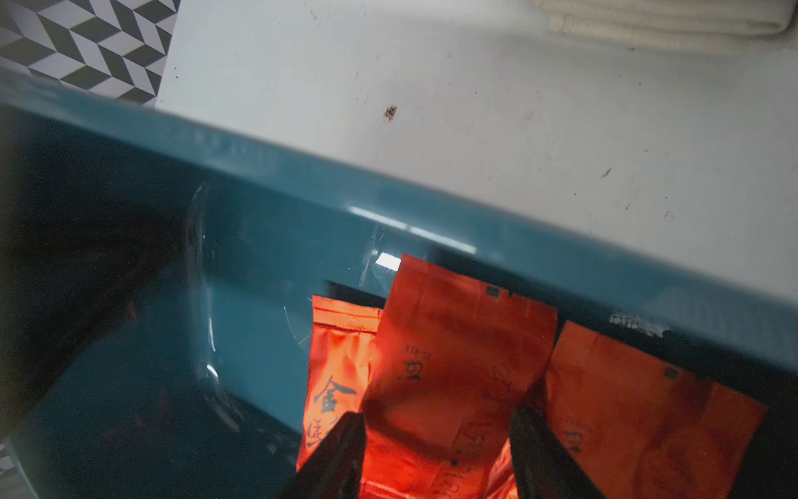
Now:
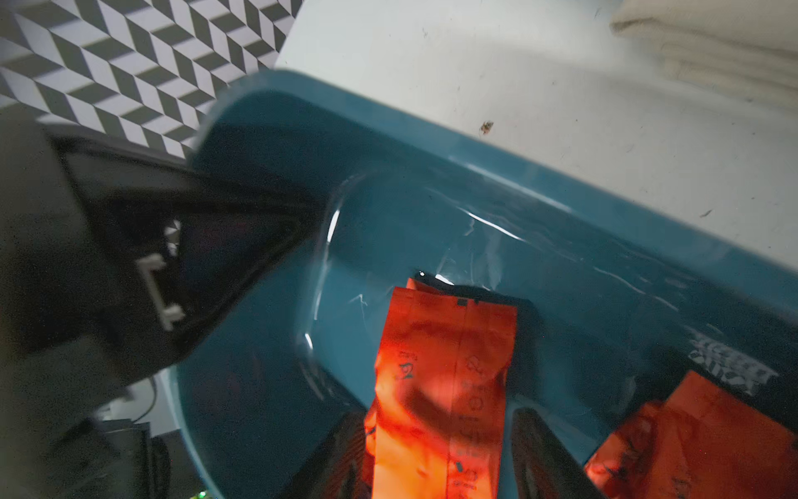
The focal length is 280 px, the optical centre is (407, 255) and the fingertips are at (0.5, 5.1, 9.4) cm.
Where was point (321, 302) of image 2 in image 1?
[215, 331]
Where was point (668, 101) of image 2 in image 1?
[559, 58]
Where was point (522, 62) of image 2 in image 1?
[418, 33]
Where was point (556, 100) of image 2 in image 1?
[455, 72]
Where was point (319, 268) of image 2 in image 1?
[200, 293]
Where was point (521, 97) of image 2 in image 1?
[420, 74]
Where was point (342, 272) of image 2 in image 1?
[233, 294]
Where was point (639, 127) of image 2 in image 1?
[536, 90]
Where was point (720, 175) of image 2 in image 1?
[614, 132]
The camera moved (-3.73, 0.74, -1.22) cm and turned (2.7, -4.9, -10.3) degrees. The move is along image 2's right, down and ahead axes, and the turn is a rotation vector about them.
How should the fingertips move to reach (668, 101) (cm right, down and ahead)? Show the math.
In image 1: (559, 58)
Lens distortion: small
With the camera's turn undone = (559, 58) rotated by (-2.7, 4.9, 10.3) degrees = (620, 99)
Shift in x = 620 - 668 = -48 px
Pixels from centre = 620 - 407 = 213 px
Depth = (focal length * move right - pixels from centre * move ahead) / shift = (280 * (-3.73) - 213 * (-1.22)) / (-48) = (-1044.4 - (-259.86)) / (-48) = -784.54 / (-48) = 16.3 cm
Right of the camera: about 15.3 cm
Down from the camera: about -8.5 cm
From the fingertips = (right, down, depth) - fingertips = (15.3, -8.5, 16.3) - (0.5, 5.1, 9.4) = (14.8, -13.6, 6.9) cm
Would the fingertips close on that exact spot? no
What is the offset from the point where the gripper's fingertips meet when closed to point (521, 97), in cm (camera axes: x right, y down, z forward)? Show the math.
In image 1: (420, 74)
Lens distortion: small
With the camera's turn undone = (420, 74) rotated by (-2.7, 4.9, 10.3) degrees = (474, 97)
Shift in x = 474 - 521 = -47 px
Pixels from centre = 474 - 407 = 67 px
Depth = (focal length * move right - pixels from centre * move ahead) / shift = (280 * (-3.73) - 67 * (-1.22)) / (-47) = (-1044.4 - (-81.74)) / (-47) = -962.66 / (-47) = 20.5 cm
Right of the camera: about 8.3 cm
Down from the camera: about -10.9 cm
From the fingertips = (right, down, depth) - fingertips = (8.3, -10.9, 20.5) - (0.5, 5.1, 9.4) = (7.8, -16.0, 11.1) cm
Would the fingertips close on that exact spot? no
